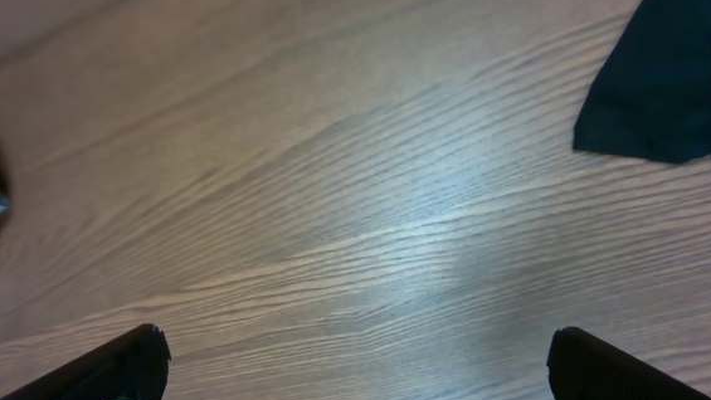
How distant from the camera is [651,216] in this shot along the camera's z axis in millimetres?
342

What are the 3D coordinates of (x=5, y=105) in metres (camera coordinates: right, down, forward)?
(-0.487, -0.133, 0.566)

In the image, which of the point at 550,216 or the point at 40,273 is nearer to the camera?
the point at 550,216

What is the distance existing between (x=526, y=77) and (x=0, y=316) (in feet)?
2.35

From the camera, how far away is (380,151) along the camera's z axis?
0.41m

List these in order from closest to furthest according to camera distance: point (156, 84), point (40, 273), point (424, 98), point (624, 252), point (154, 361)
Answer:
point (154, 361) < point (624, 252) < point (424, 98) < point (156, 84) < point (40, 273)

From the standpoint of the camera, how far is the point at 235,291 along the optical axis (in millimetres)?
452

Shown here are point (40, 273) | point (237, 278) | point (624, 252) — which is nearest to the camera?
point (624, 252)

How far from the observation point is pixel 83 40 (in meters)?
0.53

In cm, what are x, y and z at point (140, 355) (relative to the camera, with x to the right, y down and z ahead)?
(-4.4, 3.2, 8.4)

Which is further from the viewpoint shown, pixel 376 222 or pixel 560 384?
pixel 376 222

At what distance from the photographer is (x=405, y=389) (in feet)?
1.30

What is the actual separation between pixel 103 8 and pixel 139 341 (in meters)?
0.59

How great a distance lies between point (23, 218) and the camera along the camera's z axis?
54.8 centimetres

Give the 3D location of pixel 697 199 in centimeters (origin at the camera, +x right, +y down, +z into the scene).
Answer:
(28.4, -0.1, 33.3)

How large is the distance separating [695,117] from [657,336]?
0.18 m

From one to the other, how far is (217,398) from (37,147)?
41.0 centimetres

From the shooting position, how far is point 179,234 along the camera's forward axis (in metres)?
0.48

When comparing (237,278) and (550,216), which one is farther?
(237,278)

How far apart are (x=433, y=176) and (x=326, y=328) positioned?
0.621ft

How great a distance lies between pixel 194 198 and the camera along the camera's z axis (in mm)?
472

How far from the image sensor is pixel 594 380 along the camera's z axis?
7.8cm

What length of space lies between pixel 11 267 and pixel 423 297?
0.55 m
